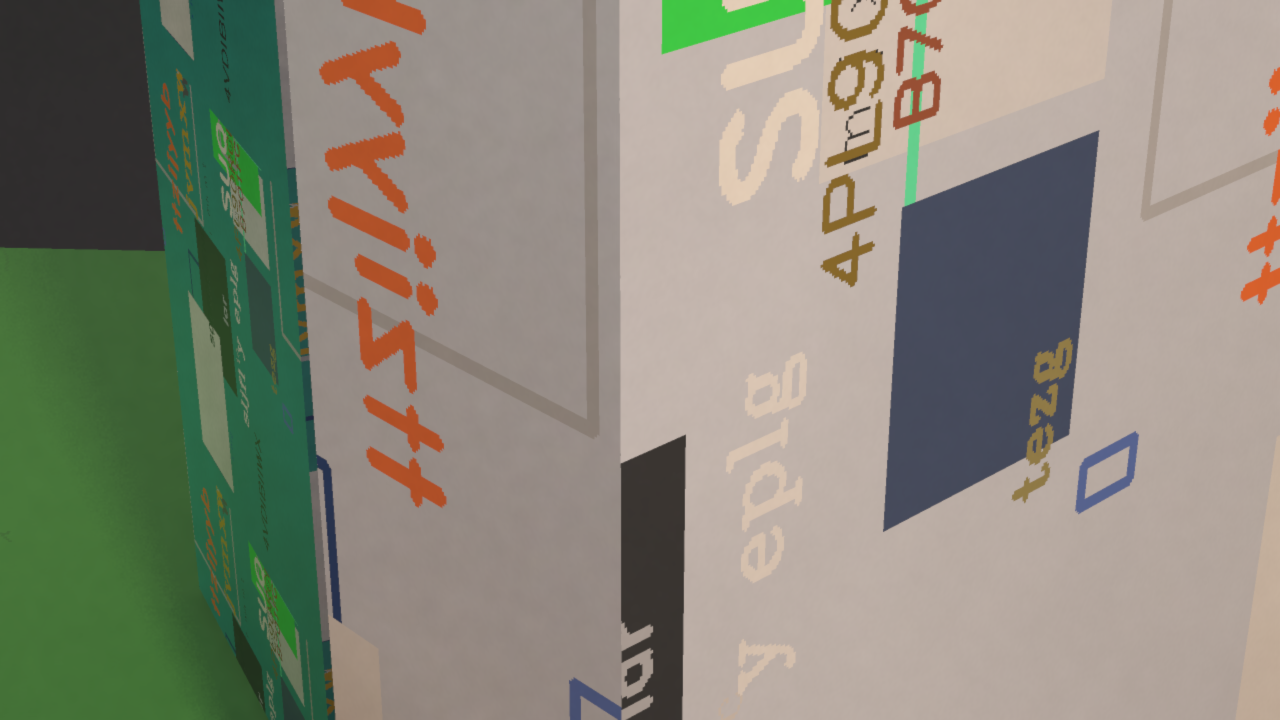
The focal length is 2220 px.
Operator: Work out how far the surface at column 723, row 670 is from the camera's viewpoint. Answer in centimetres. Just the number.
Robot: 24.1
Operator: How far back from the lens is the surface at column 688, row 533 (centimetres)? Just the number.
Robot: 22.9
Operator: Could you estimate how far the surface at column 307, row 400 is from the camera (centimetres)? Just the number.
Robot: 31.1
Operator: If you measured straight from the surface at column 95, row 482 to the surface at column 307, row 400 with a ruler, what would you get (centimetres)? Just the number.
Robot: 15.6
Operator: Distance from the surface at column 28, row 19 to the surface at column 688, row 533 (centimetres)? Just the number.
Robot: 55.6
Operator: Does the surface at column 927, row 172 sit beyond the 9.6 centimetres mark from the camera? (yes/no)
Robot: Yes
Operator: How far back from the lens is the surface at column 95, row 482 (centimetres)? Just the number.
Robot: 45.2
Operator: Depth reading at the surface at column 28, row 19 (centimetres)? Just the number.
Robot: 72.9
